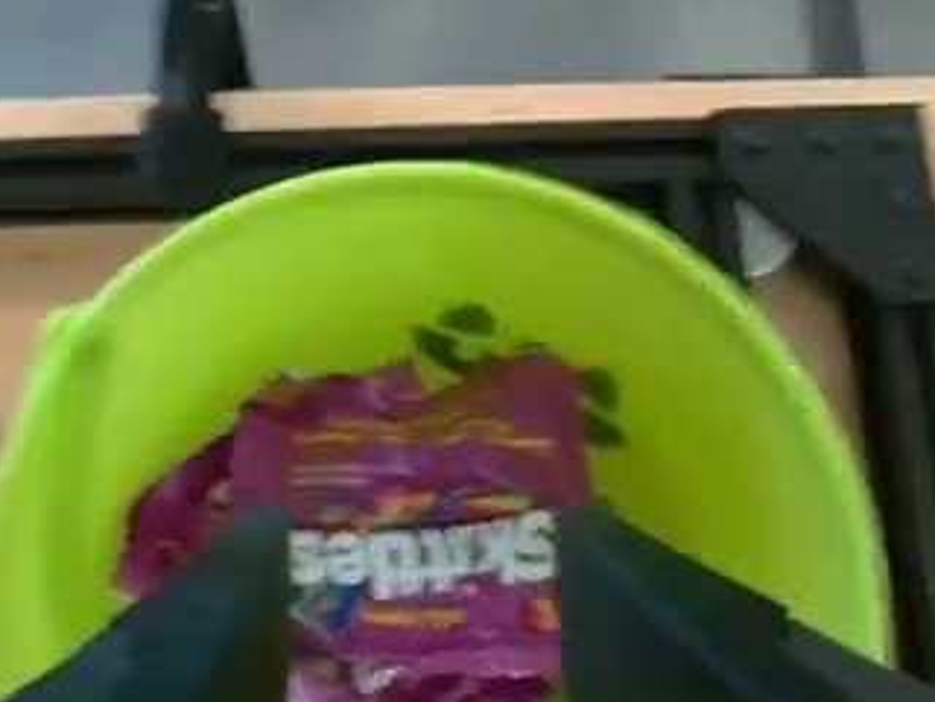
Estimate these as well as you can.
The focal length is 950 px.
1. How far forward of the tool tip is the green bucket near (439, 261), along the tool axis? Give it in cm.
Around 9.4 cm.
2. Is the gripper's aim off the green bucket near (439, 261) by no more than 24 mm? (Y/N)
Y.
